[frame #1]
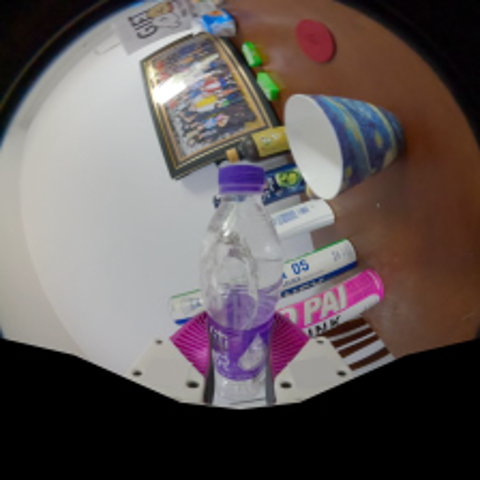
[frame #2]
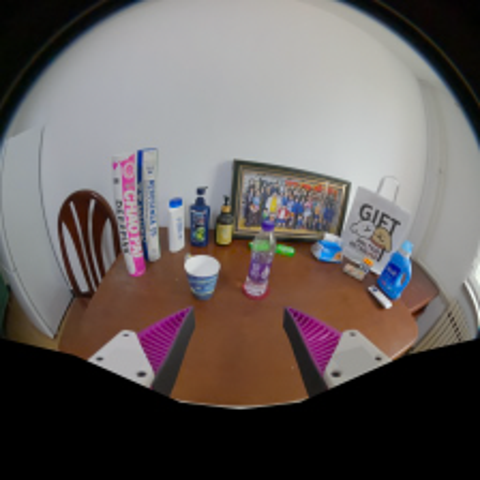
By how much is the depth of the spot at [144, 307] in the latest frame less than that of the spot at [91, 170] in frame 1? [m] 0.094 metres
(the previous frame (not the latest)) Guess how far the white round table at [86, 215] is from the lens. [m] 0.581 metres
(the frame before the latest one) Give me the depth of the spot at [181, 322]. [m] 0.338 metres
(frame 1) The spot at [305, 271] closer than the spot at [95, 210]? yes
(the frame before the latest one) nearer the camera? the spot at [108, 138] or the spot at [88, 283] the spot at [108, 138]
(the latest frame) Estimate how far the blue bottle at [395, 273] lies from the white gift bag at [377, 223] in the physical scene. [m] 0.238 metres
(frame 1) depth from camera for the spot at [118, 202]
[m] 0.573 metres
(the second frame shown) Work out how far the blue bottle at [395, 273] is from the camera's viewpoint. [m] 0.563 metres
